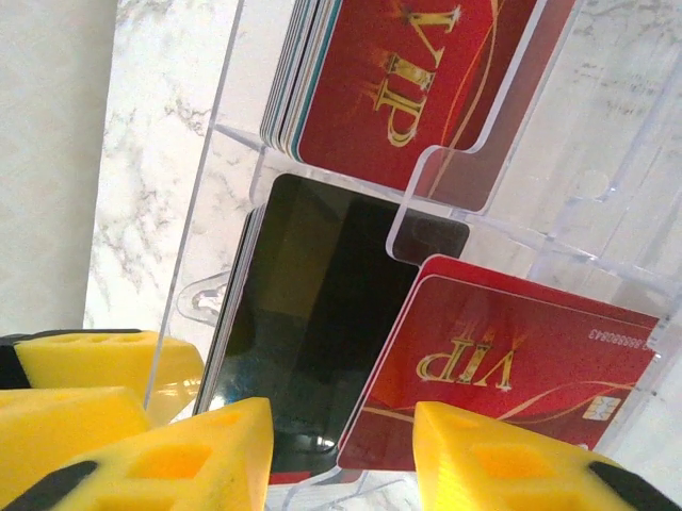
what is distance between the spot at (x=471, y=181) and the black card at (x=308, y=309)
Reply in plain English.
Somewhere around 4.7 cm.
How far does the spot at (x=393, y=43) lie from the point of view of this shot? Reply in plain English.
I'd estimate 7.8 cm.
Ranking the black card at (x=308, y=309) and the spot at (x=23, y=64) by distance from the camera, which comes out farther? Reply in plain English.
The spot at (x=23, y=64) is the more distant one.
Which is closer to where the photo was taken from, the spot at (x=221, y=177) or the spot at (x=442, y=168)? Reply in plain English.
The spot at (x=442, y=168), by the look of it.
